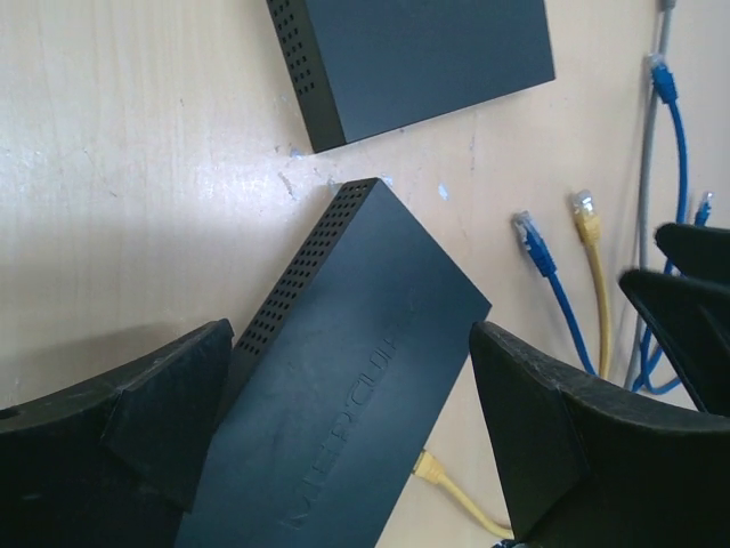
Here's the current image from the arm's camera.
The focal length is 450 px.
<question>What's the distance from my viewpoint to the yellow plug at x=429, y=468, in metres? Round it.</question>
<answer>0.23 metres.</answer>
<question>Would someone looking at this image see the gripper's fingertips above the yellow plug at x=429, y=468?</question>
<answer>Yes.</answer>
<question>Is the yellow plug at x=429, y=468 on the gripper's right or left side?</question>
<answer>Right.</answer>
